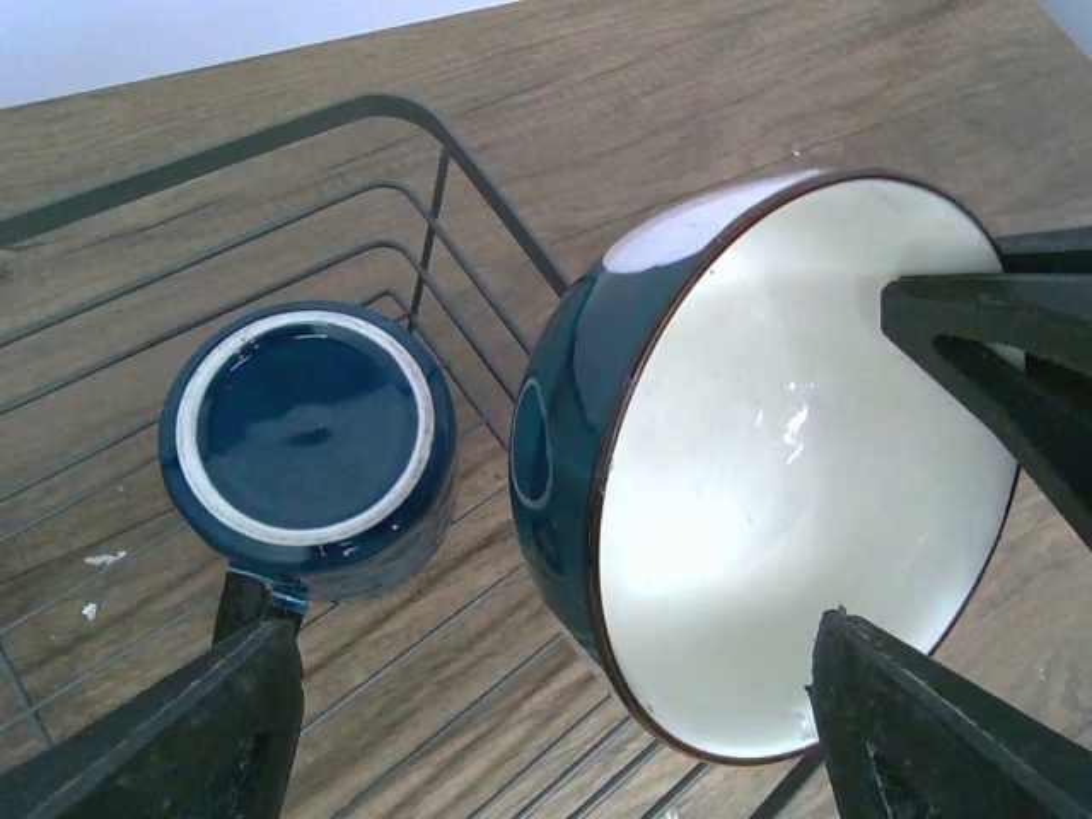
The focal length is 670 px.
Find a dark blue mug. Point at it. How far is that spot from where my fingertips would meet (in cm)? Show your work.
Where the fingertips would meet: at (557, 658), depth ≈ 9.5 cm
Dark blue mug: at (309, 435), depth ≈ 19.0 cm
Forward = object depth − fingertip depth = 19.0 − 9.5 = 9.5 cm
Right of the fingertips ≈ -7.0 cm
Down from the fingertips ≈ -2.9 cm
Total distance = √(forward² + right² + down²) = √(9.5² + (-7.0)² + (-2.9)²) = 12.2 cm
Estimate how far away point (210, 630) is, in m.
0.260
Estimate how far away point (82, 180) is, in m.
0.320
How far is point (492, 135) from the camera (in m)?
0.377
